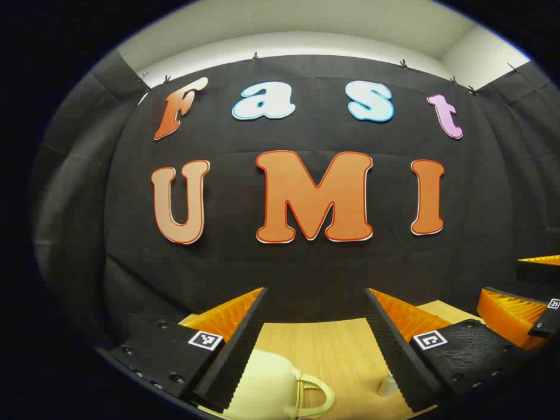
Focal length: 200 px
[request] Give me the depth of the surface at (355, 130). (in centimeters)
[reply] 61.1
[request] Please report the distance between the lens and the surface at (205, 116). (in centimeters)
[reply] 68.3
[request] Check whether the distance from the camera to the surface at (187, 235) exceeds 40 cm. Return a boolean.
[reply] True
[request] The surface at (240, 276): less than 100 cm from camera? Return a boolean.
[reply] True
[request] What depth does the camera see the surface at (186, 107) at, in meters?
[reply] 0.705
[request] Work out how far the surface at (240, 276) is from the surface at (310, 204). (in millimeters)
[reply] 383
